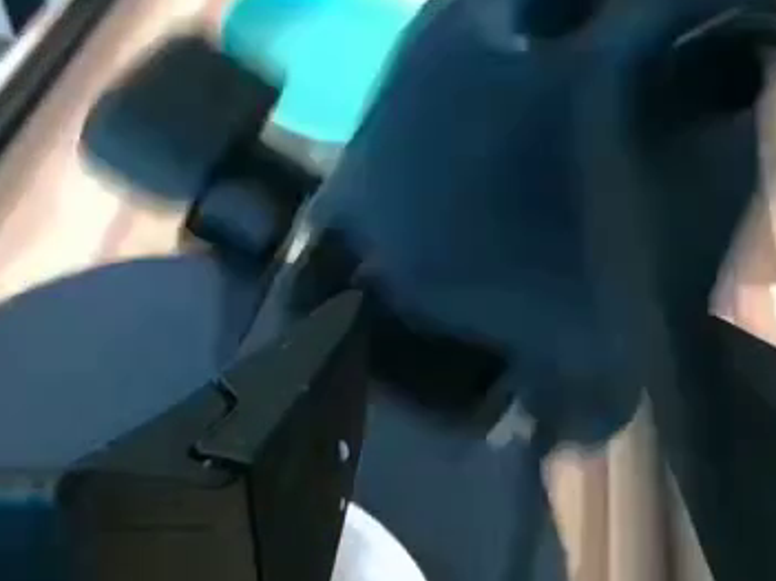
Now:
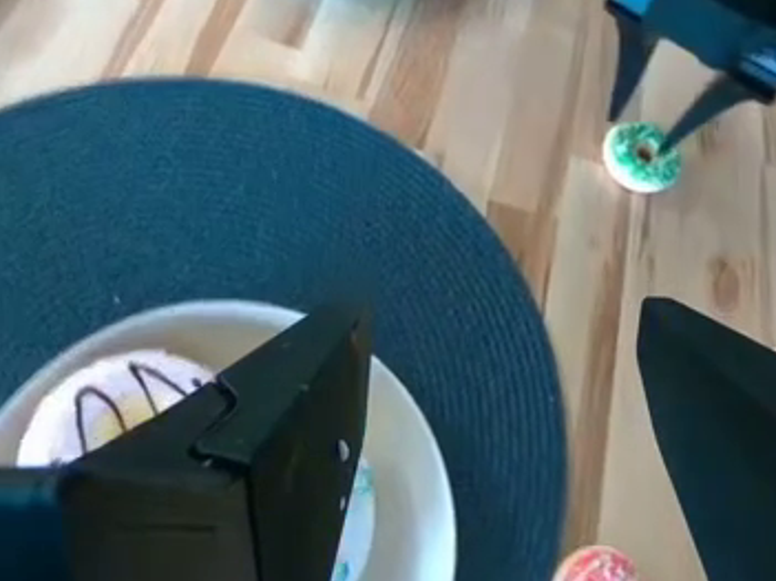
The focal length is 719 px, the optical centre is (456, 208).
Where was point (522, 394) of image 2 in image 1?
[520, 541]
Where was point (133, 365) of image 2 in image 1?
hidden
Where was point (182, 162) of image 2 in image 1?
[175, 337]
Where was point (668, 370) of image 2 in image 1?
on the gripper
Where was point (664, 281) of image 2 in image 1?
hidden
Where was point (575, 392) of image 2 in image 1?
[573, 533]
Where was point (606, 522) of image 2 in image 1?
out of view
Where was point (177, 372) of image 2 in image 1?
hidden
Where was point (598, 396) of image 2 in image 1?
[596, 535]
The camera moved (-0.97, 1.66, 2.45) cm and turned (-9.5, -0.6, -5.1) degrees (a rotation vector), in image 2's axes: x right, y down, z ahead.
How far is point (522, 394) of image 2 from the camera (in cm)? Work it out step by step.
Same point in image 1: (520, 541)
Lens distortion: small
With the camera's turn undone = (520, 541) rotated by (9.5, 0.6, 5.1) degrees = (501, 410)
Disparity in x = 501 − 522 = -21 px
Pixels from centre = 501 − 456 = 45 px
Depth = (focal length × move right − pixels from centre × move ahead) / disparity = (719 × (-0.97) − 45 × 2.45) / (-21) = (-697.43 − 110.25) / (-21) = -807.68 / (-21) = 38.5 cm
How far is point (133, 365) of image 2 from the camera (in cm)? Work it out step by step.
Same point in image 1: hidden, so can't triangulate
Estimated depth ≈ 30.5 cm
